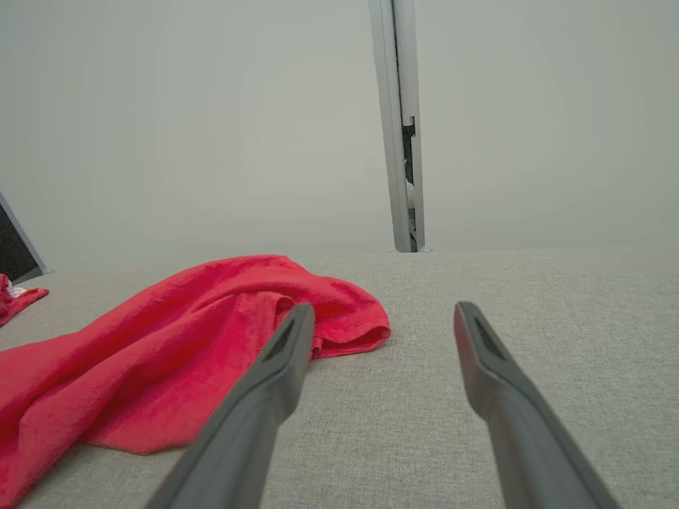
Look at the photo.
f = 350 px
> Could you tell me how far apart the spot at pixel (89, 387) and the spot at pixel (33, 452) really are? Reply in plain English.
I'd say 1.8 inches.
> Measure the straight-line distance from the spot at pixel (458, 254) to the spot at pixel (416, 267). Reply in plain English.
I get 2.6 inches.
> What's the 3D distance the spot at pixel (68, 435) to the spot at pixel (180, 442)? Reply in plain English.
I'd say 2.8 inches.
